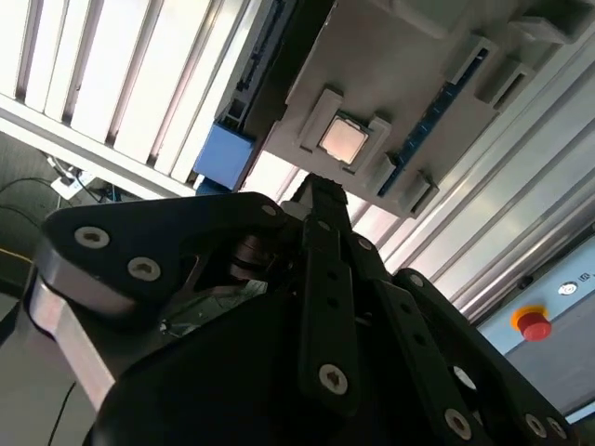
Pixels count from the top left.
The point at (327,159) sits 33 cm from the camera.
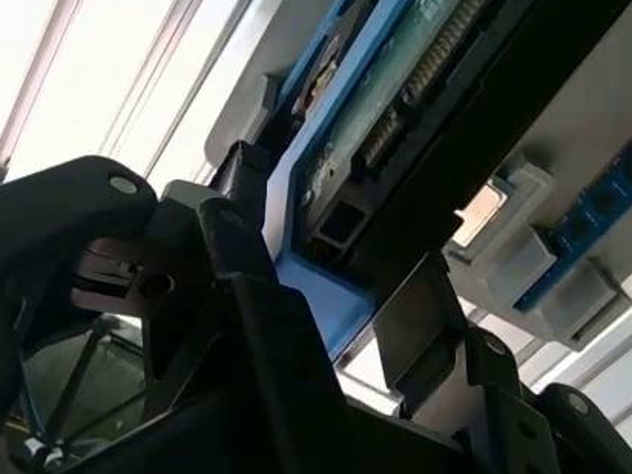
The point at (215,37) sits 25 cm from the camera.
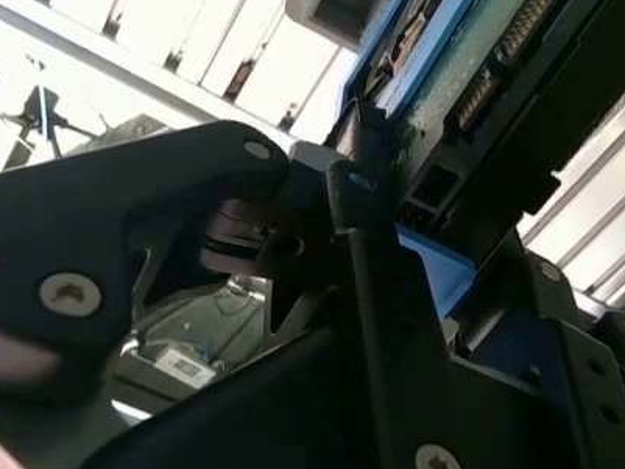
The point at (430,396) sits 7 cm from the camera.
